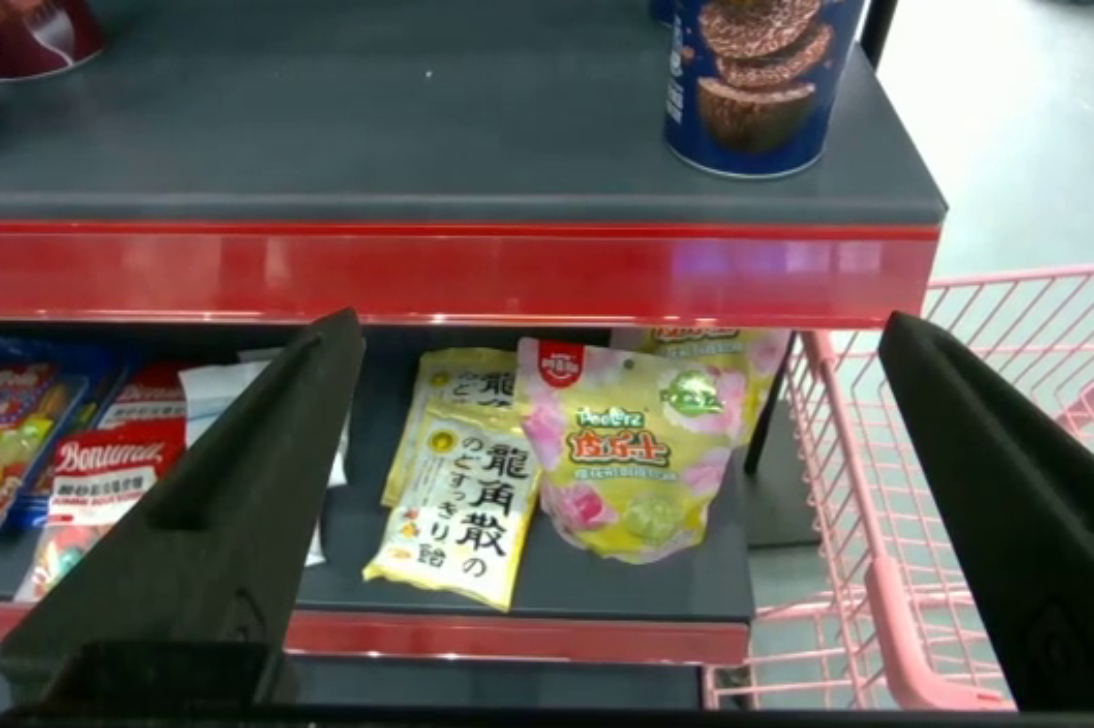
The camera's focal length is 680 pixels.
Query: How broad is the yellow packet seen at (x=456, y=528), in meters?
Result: Roughly 0.115 m.
